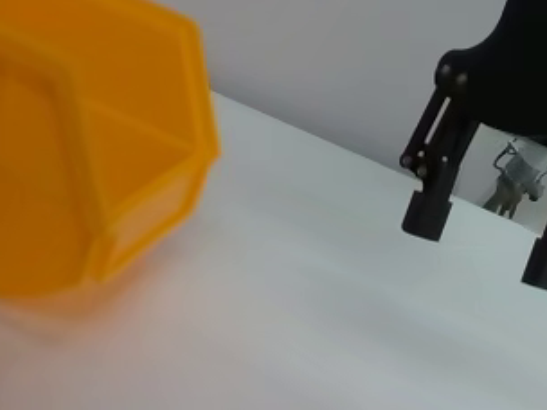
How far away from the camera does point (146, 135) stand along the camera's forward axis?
0.58 m

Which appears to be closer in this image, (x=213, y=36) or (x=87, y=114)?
(x=87, y=114)

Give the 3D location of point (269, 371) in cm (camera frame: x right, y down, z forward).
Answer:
(-0.2, 7.9, 52.4)

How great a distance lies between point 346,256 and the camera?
685mm

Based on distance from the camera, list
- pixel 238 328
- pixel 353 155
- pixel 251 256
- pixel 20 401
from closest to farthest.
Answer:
pixel 20 401
pixel 238 328
pixel 251 256
pixel 353 155

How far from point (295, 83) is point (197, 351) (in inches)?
16.78

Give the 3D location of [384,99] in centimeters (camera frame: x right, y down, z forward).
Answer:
(9.1, -8.7, 89.3)

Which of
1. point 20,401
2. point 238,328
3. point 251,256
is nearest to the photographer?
point 20,401

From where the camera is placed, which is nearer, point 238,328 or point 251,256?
point 238,328

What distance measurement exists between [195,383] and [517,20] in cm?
22.0

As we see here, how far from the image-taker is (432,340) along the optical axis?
61.6 centimetres

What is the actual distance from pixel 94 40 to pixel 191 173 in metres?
0.09

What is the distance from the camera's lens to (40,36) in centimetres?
57.9

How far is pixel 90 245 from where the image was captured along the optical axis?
46.3cm

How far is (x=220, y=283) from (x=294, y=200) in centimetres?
16.2

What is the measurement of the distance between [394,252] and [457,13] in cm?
24.0

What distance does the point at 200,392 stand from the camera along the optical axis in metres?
0.49

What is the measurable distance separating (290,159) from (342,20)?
0.14 meters

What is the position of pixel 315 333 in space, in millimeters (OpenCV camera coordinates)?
(22, 67, 574)

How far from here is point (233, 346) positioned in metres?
0.53

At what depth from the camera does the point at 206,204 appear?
683 millimetres

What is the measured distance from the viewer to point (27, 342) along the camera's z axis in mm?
481

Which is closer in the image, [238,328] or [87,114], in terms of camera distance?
[87,114]
